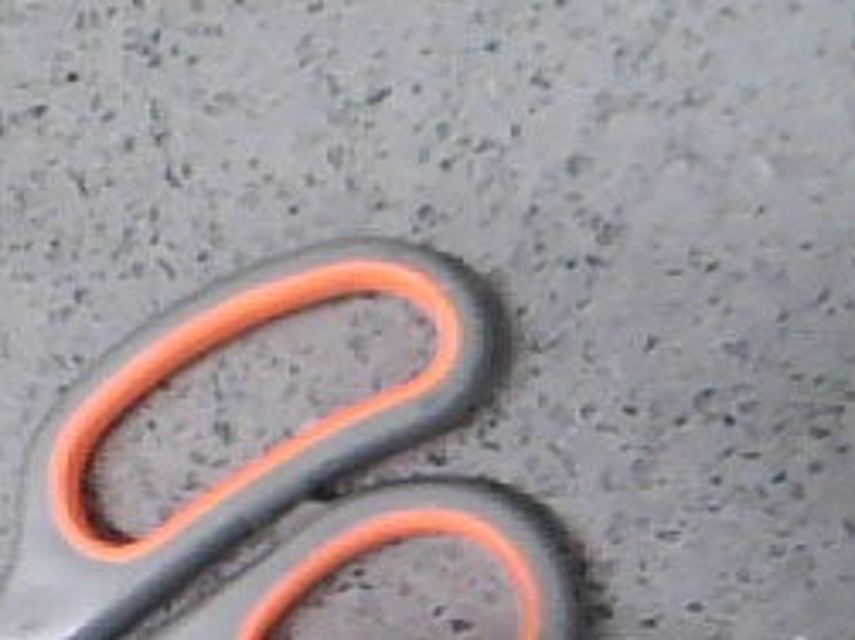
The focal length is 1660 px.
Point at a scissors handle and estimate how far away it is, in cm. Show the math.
Position in the image: (83, 583)
Opposite edges: (94, 370), (218, 553)
Apparent span = √((218 - 94)² + (553 - 370)²) = 221 px
Actual span ≈ 3.2 cm
Distance from the camera = focal length × actual span / apparent span = 1660 × 3.2 / 221 = 24.0 cm
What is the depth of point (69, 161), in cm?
25.7
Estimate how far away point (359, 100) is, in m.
0.255
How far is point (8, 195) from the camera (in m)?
0.257
